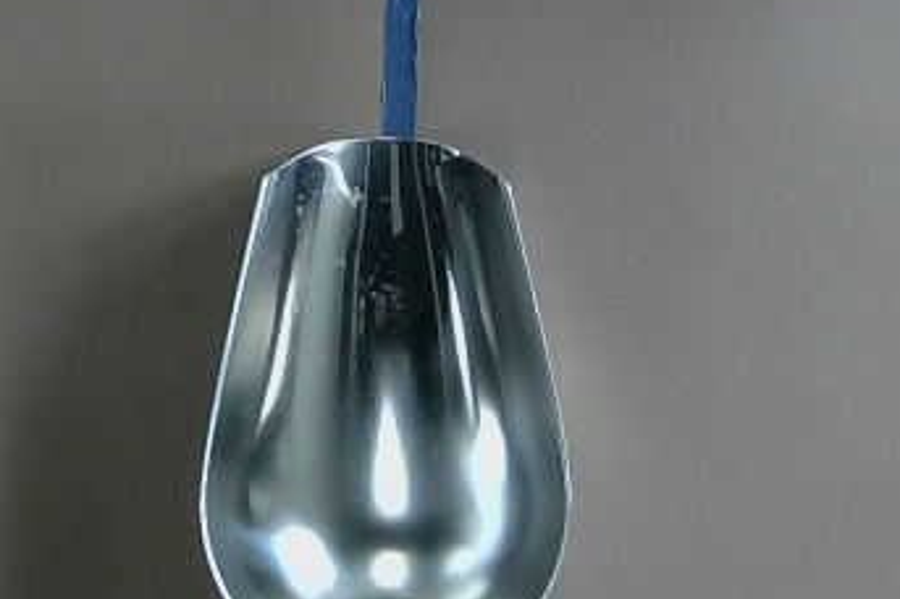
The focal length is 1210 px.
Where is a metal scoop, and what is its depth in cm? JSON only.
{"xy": [384, 476], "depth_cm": 33.6}
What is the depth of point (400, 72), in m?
0.36
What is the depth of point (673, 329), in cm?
35.5
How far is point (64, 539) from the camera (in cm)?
37.3
